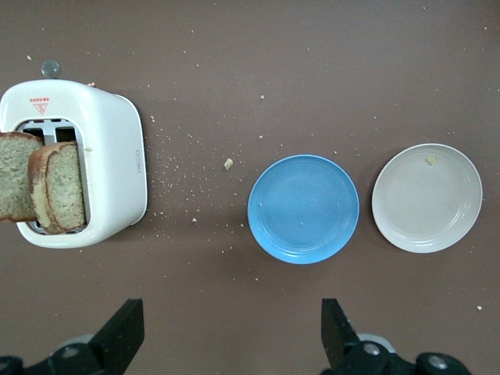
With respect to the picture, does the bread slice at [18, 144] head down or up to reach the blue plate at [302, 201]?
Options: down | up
down
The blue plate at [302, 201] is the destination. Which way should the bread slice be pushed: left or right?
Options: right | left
right
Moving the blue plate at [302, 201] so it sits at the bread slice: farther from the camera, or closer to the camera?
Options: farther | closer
closer
